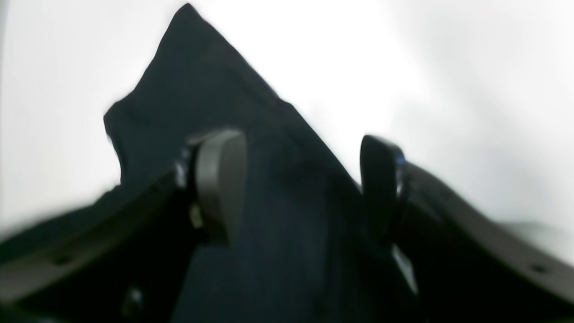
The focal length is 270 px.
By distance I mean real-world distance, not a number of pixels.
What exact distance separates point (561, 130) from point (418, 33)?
4.00 inches

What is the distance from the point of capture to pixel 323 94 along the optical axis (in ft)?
0.691

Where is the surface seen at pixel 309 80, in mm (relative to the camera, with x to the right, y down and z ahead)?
(18, -64, 218)

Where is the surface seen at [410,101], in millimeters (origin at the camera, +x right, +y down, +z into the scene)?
(84, -40, 182)

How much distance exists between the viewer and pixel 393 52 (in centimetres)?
19.0

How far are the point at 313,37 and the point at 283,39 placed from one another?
27mm

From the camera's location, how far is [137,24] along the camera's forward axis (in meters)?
0.322

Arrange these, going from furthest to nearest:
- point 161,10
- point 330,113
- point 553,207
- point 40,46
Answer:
point 40,46
point 161,10
point 330,113
point 553,207

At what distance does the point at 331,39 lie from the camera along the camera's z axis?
0.701 feet

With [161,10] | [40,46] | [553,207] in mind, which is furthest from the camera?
[40,46]

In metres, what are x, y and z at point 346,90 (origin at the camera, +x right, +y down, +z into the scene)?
(0.045, -0.053, 0.204)

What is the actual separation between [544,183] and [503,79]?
6.5cm

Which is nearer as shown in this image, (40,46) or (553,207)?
(553,207)

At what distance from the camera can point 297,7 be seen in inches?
9.06

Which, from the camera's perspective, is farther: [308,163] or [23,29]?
[23,29]

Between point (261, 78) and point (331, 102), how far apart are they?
0.208 feet

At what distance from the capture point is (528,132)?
0.487ft

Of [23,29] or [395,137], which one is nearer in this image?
[395,137]

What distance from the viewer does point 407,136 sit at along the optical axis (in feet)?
0.590

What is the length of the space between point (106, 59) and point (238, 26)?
20.2 cm

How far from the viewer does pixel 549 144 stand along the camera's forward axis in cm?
14.4

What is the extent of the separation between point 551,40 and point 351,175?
13.7 cm

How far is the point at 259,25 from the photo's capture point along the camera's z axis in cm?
24.3
